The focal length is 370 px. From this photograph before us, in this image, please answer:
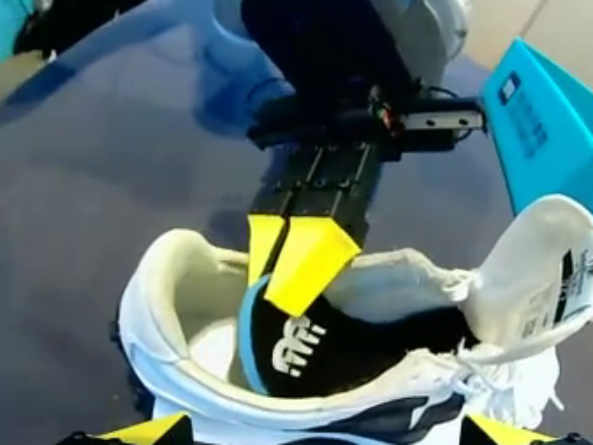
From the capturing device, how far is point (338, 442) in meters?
0.198

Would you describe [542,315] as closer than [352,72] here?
Yes

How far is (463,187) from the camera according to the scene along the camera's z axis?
1.300 ft

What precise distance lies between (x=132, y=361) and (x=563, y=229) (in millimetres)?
188

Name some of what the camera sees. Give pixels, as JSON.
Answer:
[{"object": "black insole", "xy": [328, 352]}]

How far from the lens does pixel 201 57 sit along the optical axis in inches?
17.83

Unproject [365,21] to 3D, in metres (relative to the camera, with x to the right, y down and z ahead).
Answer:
(0.027, -0.087, 0.140)

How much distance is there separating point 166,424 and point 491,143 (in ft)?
1.818

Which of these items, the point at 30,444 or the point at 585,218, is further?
the point at 30,444

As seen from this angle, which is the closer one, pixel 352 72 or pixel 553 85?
pixel 352 72

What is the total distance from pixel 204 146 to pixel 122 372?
0.703ft

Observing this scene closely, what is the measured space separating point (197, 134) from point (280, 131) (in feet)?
0.585

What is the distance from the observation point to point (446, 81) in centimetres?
60.2

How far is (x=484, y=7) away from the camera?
160.5 cm

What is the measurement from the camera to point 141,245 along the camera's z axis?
0.257 metres

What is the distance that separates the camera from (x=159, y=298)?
0.122 metres

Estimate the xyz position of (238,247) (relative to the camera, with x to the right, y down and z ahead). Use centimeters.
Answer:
(-4.3, 1.8, 27.5)

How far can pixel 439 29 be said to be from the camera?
198 mm
